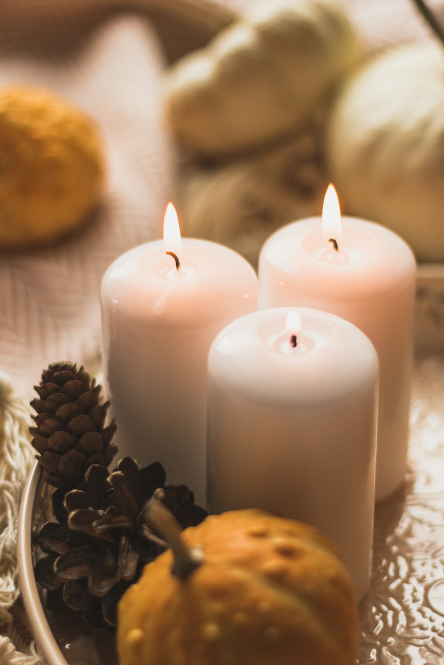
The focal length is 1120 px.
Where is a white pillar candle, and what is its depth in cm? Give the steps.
Pixel: (354, 299)
Edges: (325, 195), (402, 477)
Size in pixels = √((402 - 325)² + (477 - 195)²) = 292 px
Physical size ≈ 12.9 cm
Distance = focal length · physical size / size in pixels = 1120 · 12.9 / 292 = 49.5 cm
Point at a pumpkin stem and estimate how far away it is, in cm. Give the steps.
Pixel: (174, 538)
Edges: (150, 498), (192, 570)
Size in pixels = √((192 - 150)² + (570 - 498)²) = 83 px
Physical size ≈ 2.8 cm
Distance = focal length · physical size / size in pixels = 1120 · 2.8 / 83 = 37.8 cm
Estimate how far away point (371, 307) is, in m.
0.479
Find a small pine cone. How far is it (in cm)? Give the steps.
Pixel: (70, 425)
Edges: (65, 362), (74, 483)
Size in pixels = √((74 - 65)² + (483 - 362)²) = 121 px
Physical size ≈ 5.1 cm
Distance = focal length · physical size / size in pixels = 1120 · 5.1 / 121 = 47.2 cm
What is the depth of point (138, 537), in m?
0.435
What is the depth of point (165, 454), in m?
0.483
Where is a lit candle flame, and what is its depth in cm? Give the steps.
Pixel: (331, 215)
Edges: (329, 240), (330, 183)
Size in pixels = √((330 - 329)² + (240 - 183)²) = 57 px
Physical size ≈ 2.6 cm
Distance = focal length · physical size / size in pixels = 1120 · 2.6 / 57 = 51.1 cm
